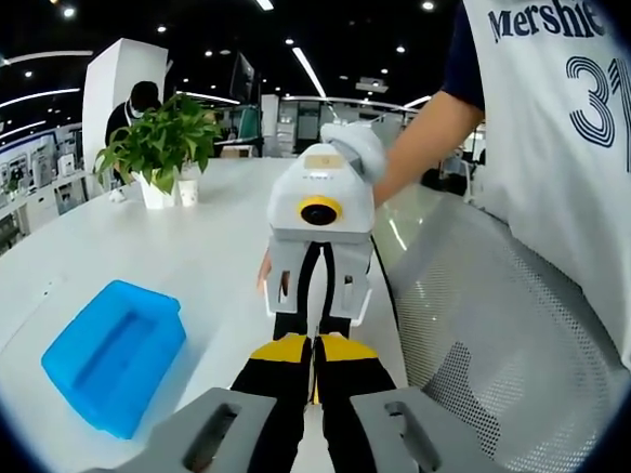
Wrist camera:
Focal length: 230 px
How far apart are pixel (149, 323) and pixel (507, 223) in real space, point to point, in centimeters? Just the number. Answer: 43.8
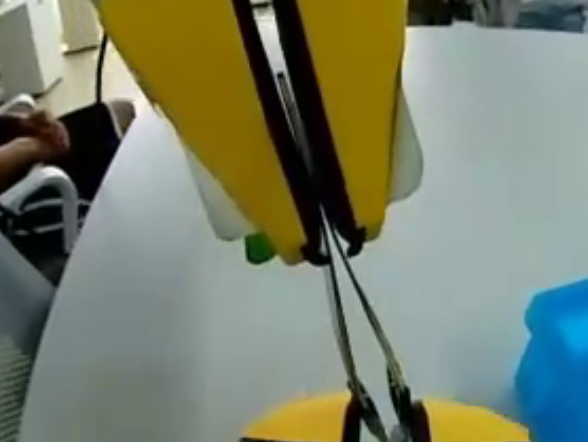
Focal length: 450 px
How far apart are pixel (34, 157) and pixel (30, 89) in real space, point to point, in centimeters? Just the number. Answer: 262.2
